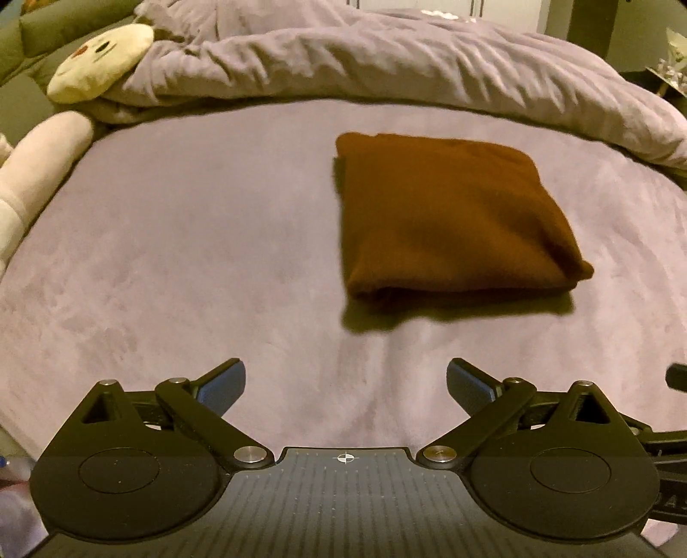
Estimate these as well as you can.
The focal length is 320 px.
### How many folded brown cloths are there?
There is one folded brown cloth.

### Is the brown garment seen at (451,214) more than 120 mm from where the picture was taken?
yes

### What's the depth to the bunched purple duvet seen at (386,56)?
roughly 467 mm

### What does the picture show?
A two-fingered gripper faces a bed with a folded brown cloth on a mauve sheet and a bunched-up duvet behind it.

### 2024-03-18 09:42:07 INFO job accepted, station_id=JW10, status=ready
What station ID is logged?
The logged station ID is JW10.

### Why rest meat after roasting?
Resting helps the meat keep its juices when it is cut.

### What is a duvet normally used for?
It is used to keep a person warm in bed.

